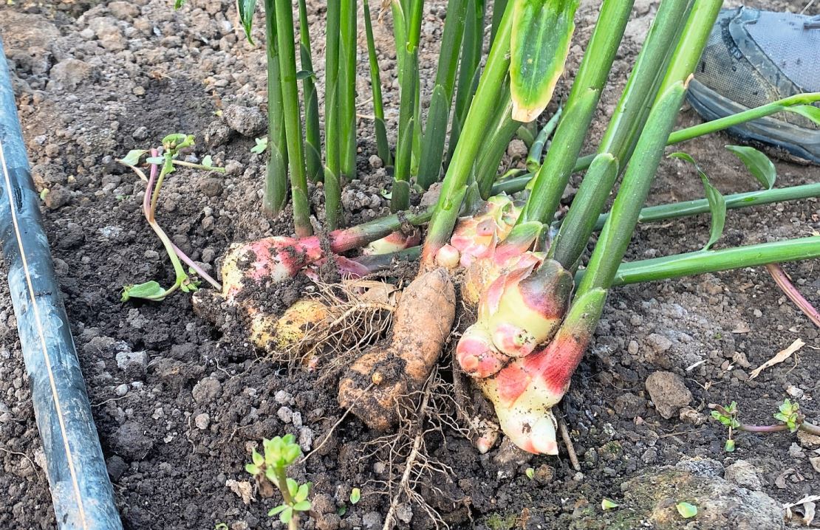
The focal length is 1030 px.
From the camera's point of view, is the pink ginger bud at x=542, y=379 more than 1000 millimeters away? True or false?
false
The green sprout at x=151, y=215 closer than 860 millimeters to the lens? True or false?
true
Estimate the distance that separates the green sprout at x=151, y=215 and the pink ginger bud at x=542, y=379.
~219 millimeters
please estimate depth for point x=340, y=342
~467 millimeters
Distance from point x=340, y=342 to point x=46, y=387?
~127 millimeters
